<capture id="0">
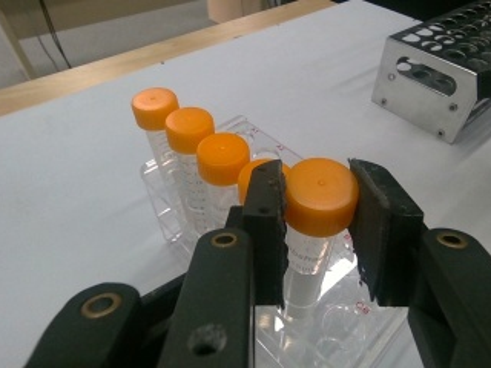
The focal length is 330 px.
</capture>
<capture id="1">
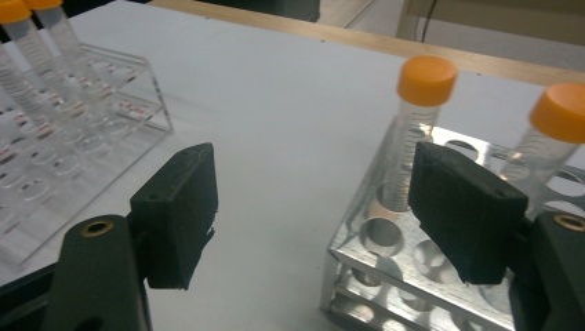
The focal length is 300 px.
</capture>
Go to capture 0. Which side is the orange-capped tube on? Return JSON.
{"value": "right"}
